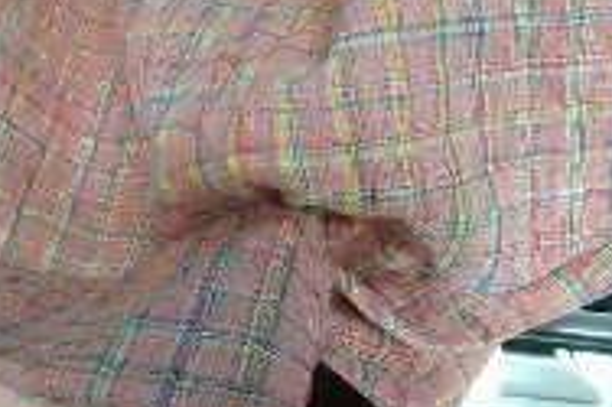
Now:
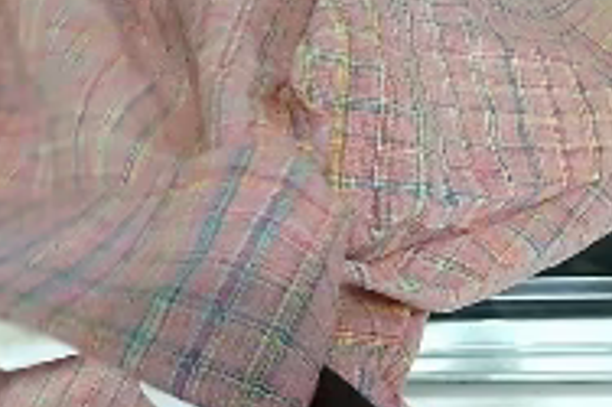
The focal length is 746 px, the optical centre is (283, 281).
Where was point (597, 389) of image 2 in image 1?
out of view
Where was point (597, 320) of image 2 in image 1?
out of view
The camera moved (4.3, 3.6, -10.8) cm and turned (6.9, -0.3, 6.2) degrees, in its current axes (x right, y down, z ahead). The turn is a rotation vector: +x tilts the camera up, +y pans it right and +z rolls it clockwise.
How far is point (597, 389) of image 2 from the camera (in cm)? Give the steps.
Match in image 1: out of view, so can't triangulate
Estimated depth ≈ 43.4 cm
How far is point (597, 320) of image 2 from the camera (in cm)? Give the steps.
Match in image 1: out of view, so can't triangulate
Estimated depth ≈ 42.2 cm
